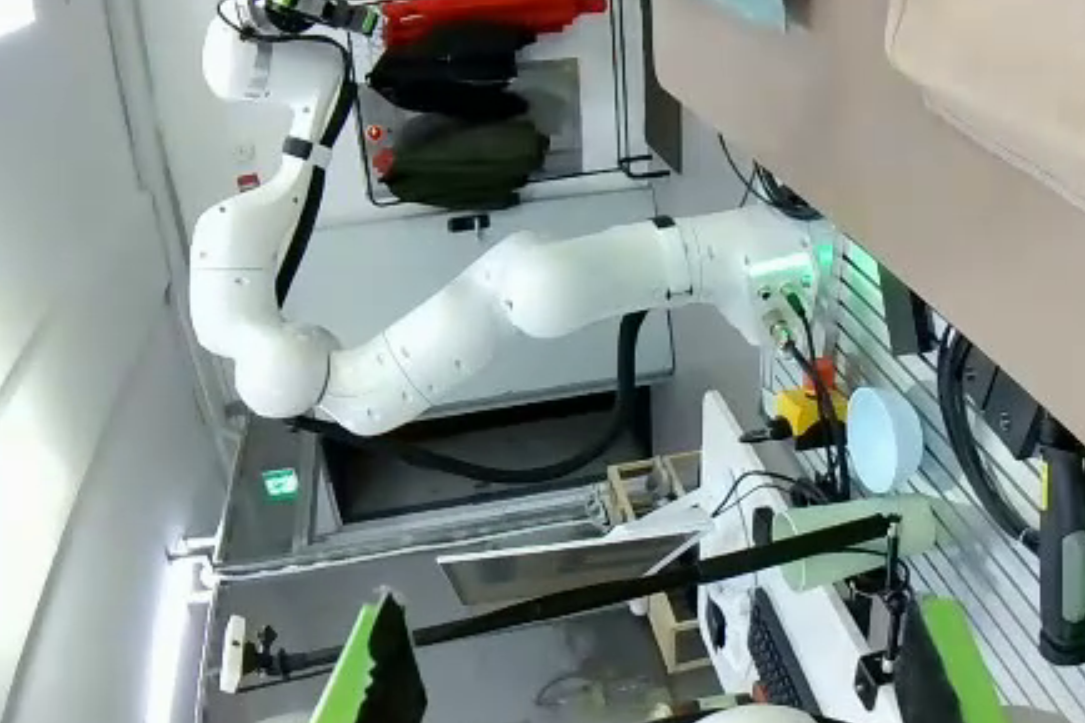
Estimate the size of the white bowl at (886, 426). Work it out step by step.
Real size ≈ 10.4 cm
Opposite edges: (886, 389), (886, 491)
Apparent size = 491 − 389 = 102 px
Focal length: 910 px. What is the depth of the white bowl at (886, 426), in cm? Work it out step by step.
Depth = focal length × real size / apparent size = 910 × 10.4 / 102 = 92.8 cm
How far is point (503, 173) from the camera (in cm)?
447.9
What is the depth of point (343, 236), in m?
4.646
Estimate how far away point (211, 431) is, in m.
4.568
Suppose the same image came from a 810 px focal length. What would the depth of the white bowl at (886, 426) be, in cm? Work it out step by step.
Depth = focal length × real size / apparent size = 810 × 10.4 / 102 = 82.6 cm
